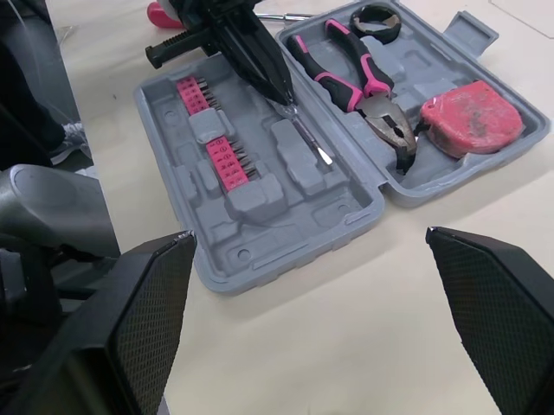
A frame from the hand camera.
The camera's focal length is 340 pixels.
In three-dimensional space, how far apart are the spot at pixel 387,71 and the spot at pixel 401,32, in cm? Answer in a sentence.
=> The real-world distance between the spot at pixel 387,71 and the spot at pixel 401,32 is approximately 6.2 centimeters.
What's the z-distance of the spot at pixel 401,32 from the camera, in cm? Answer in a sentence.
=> The distance between the lens and the spot at pixel 401,32 is 30.4 centimeters.
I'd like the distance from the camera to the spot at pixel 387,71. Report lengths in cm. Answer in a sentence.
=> Seen from the camera, the spot at pixel 387,71 lies at a depth of 27.2 centimeters.
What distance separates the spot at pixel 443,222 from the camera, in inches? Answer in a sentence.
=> The spot at pixel 443,222 appears at a camera distance of 8.7 inches.
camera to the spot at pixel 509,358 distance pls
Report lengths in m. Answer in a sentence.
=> From the lens, the spot at pixel 509,358 is about 0.068 meters away.
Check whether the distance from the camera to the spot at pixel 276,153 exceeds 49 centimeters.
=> No.
